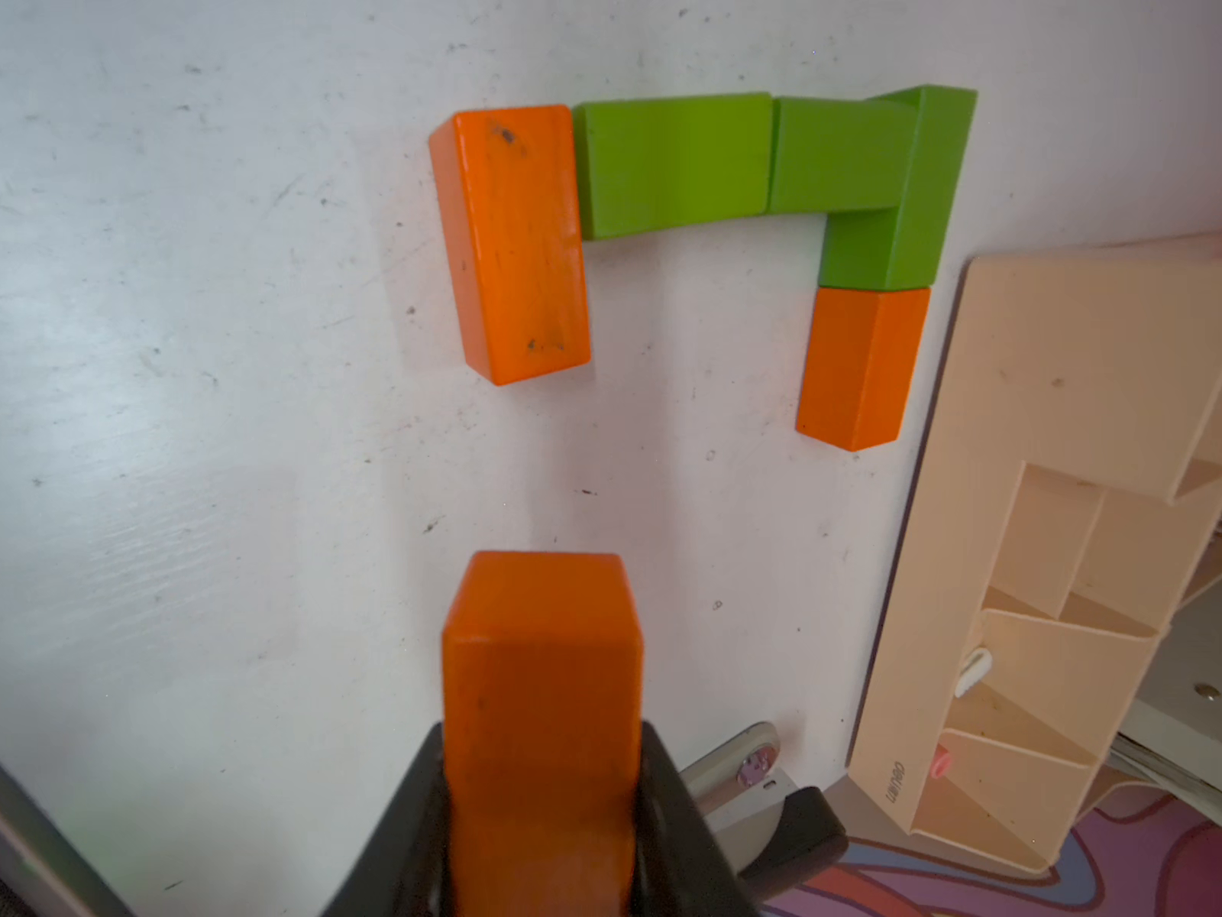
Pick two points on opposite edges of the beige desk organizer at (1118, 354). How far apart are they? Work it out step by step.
True size ≈ 34.0 cm
Opposite edges: (995, 859), (1153, 242)
Size in pixels = √((1153 - 995)² + (859 - 242)²) = 637 px
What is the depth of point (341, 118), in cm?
13.0
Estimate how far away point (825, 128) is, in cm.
15.6
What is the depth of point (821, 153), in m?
0.16
